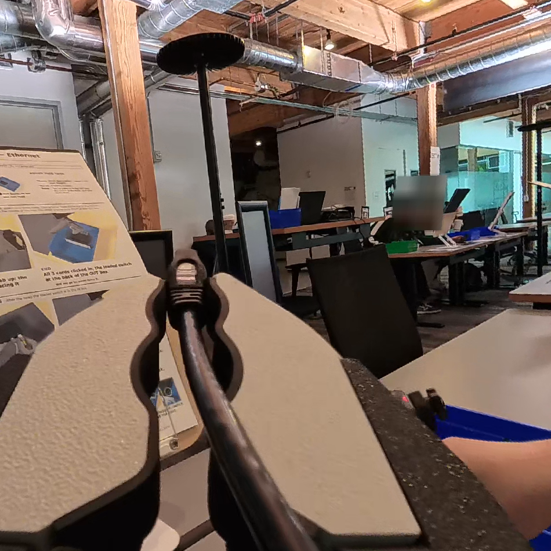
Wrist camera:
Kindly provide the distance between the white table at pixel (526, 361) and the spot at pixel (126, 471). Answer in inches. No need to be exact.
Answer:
approximately 57 inches
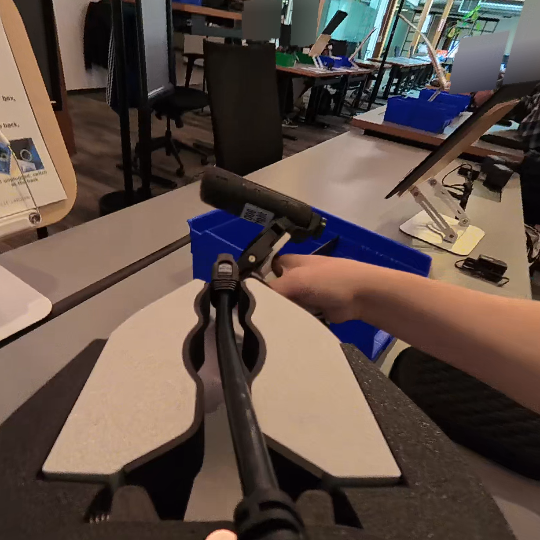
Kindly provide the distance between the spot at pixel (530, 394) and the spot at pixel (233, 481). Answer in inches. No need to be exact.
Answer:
approximately 10 inches
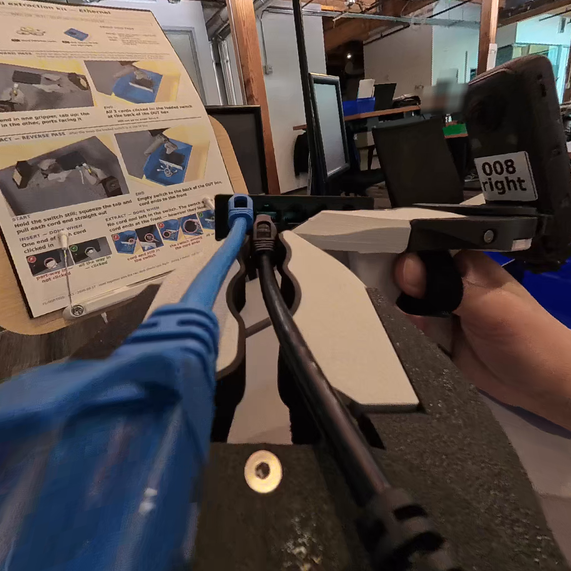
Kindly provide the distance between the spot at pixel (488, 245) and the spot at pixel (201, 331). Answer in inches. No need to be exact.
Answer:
approximately 6 inches
